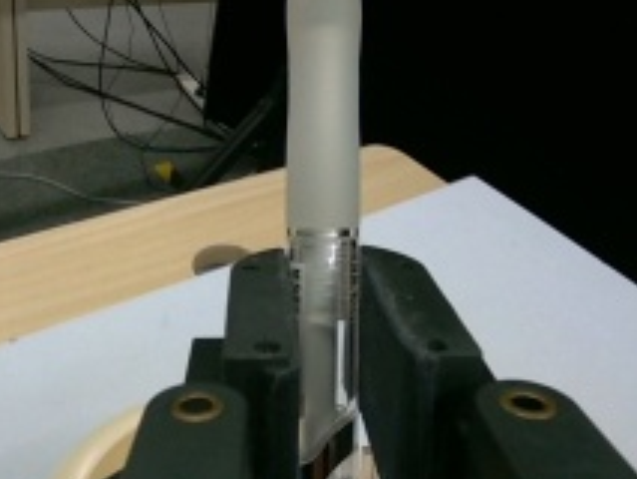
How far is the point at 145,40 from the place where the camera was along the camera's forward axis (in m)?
2.10

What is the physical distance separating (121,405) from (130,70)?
1939mm

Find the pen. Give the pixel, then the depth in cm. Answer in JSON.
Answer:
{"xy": [324, 124], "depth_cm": 8.7}

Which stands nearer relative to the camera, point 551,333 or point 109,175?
point 551,333

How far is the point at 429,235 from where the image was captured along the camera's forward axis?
0.48m

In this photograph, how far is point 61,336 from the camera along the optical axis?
324mm

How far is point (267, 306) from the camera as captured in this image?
8.2 centimetres

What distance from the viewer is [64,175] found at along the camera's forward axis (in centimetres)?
156.9

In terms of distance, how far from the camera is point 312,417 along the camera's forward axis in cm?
8.7

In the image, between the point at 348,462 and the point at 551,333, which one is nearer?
the point at 348,462

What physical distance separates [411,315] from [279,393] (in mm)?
20

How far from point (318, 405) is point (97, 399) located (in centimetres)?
24.4

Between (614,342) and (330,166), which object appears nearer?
(330,166)

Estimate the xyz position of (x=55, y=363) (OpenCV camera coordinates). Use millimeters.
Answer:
(-130, 61, 310)

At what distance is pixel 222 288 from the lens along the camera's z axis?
38.2cm

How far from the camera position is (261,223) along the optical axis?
1.557 feet

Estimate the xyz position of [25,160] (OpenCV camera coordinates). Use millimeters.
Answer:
(-735, -199, 1580)
